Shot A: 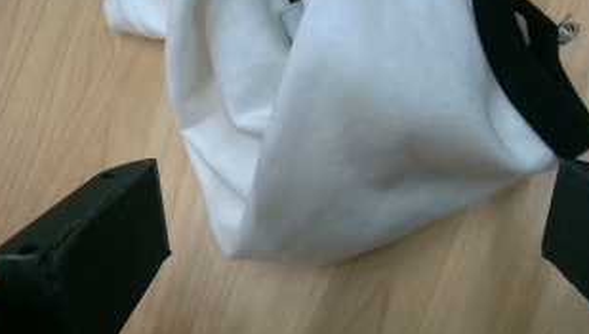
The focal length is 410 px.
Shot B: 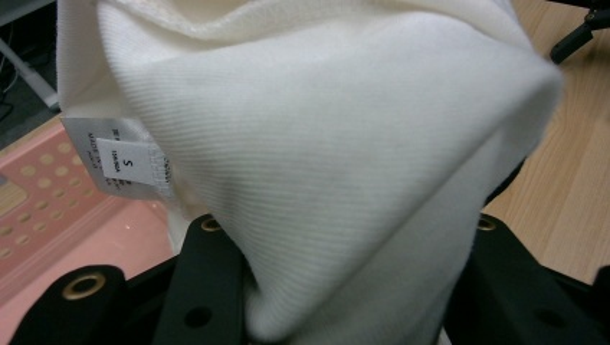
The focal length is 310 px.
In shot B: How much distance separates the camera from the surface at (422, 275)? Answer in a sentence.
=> I'd estimate 6.0 cm.
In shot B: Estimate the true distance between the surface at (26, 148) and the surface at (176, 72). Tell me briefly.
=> Best guess: 25.5 cm.
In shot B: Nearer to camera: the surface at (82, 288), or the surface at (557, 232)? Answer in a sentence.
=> The surface at (82, 288) sits closer.
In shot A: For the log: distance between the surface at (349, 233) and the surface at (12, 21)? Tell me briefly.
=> Somewhere around 21.2 cm.
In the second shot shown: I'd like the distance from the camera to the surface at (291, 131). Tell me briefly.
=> 5.4 cm from the camera.
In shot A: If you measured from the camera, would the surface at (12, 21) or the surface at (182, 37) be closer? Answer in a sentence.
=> Pretty sure it's the surface at (182, 37).
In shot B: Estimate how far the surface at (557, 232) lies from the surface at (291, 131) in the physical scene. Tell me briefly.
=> Roughly 28.3 cm in a straight line.
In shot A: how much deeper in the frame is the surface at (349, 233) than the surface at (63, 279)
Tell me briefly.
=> 5.6 cm more distance.
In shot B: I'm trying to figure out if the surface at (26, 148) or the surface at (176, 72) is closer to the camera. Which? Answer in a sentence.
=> Pretty sure it's the surface at (176, 72).
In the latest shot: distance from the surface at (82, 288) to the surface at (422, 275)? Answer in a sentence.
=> They're about 6.7 cm apart.
